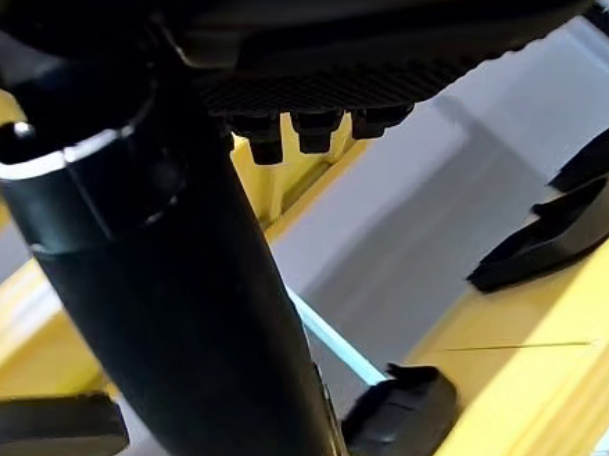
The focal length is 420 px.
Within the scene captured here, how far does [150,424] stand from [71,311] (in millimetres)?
24

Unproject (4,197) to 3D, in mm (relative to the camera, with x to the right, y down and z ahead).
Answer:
(-37, -4, 50)

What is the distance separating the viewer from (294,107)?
67 millimetres

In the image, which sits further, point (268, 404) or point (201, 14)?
point (268, 404)

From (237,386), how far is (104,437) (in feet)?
0.52

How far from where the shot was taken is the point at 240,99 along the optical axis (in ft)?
0.21

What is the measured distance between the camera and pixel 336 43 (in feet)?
0.17

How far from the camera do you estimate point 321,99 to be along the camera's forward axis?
64mm

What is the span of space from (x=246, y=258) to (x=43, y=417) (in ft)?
0.53

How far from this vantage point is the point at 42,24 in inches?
1.75

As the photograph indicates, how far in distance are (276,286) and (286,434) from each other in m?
0.03

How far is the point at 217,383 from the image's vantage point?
0.06 meters

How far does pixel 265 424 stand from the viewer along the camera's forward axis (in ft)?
0.22

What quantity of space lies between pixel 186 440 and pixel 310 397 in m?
0.02

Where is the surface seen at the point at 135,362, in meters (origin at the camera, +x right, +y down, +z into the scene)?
(-0.024, 0.019, 0.058)

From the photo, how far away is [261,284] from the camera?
6.3 cm

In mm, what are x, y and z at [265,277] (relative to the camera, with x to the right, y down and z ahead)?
(-6, 8, 65)

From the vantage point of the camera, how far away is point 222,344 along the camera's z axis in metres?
0.06

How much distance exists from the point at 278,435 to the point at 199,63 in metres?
0.06
